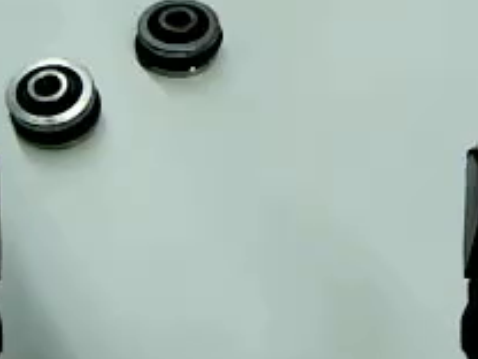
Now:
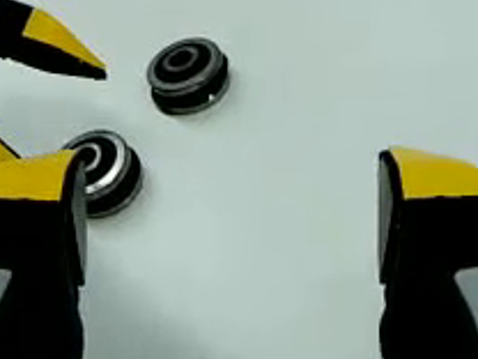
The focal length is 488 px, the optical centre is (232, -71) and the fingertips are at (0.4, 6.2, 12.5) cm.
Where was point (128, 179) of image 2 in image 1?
[88, 119]
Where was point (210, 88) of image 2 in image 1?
[196, 60]
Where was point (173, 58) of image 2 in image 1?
[170, 16]
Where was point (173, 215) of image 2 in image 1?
[125, 168]
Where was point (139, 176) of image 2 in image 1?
[97, 120]
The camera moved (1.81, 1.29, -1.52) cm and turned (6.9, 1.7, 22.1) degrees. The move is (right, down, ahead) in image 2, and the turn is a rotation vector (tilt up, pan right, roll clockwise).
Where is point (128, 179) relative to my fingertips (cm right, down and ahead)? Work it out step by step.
Same point in image 1: (88, 119)
Lens distortion: too large to triangulate
Estimated depth ~ 19.2 cm
Right of the camera ~ -4.6 cm
Down from the camera ~ 11.0 cm
Offset = (right, down, depth) - fingertips = (-4.6, 11.0, 19.2) - (0.4, 6.2, 12.5) = (-5.0, 4.8, 6.7) cm
Between the fingers? no
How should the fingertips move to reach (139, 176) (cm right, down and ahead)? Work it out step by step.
Same point in image 1: (97, 120)
Lens distortion: too large to triangulate
Estimated depth ~ 20.0 cm
Right of the camera ~ -4.3 cm
Down from the camera ~ 11.3 cm
Offset = (right, down, depth) - fingertips = (-4.3, 11.3, 20.0) - (0.4, 6.2, 12.5) = (-4.7, 5.1, 7.5) cm
Between the fingers? no
